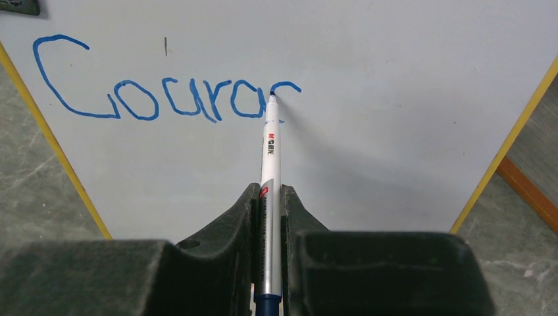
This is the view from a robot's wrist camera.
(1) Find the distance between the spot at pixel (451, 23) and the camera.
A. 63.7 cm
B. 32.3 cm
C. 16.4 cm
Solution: C. 16.4 cm
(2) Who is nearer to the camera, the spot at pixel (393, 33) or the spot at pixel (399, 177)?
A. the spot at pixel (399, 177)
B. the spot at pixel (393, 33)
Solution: B. the spot at pixel (393, 33)
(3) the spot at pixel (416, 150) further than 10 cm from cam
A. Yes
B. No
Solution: A. Yes
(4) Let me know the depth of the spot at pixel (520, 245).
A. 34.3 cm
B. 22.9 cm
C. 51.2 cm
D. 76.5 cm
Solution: A. 34.3 cm
